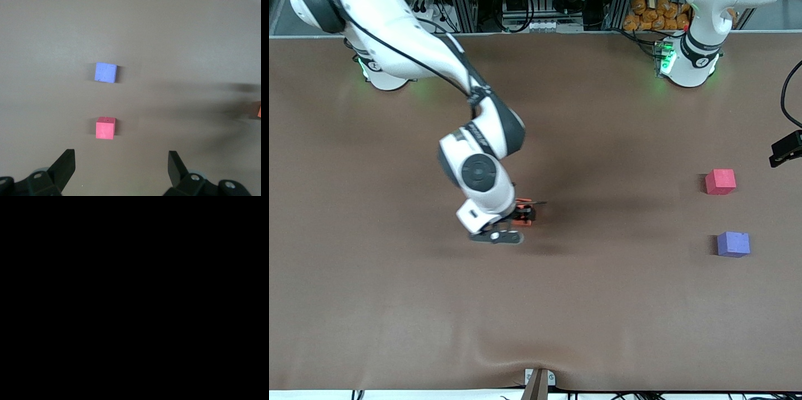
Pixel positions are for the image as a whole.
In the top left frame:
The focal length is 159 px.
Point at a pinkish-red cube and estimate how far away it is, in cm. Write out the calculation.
Position in the image: (105, 127)
Edges: (104, 139), (106, 116)
Apparent size = √((106 - 104)² + (139 - 116)²) = 23 px
Physical size ≈ 8.0 cm
Depth = focal length · physical size / apparent size = 159 · 8.0 / 23 = 55.3 cm
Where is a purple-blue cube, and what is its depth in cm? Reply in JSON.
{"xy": [106, 72], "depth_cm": 50.2}
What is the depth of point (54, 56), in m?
0.55
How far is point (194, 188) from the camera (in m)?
0.09
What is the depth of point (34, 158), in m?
0.62
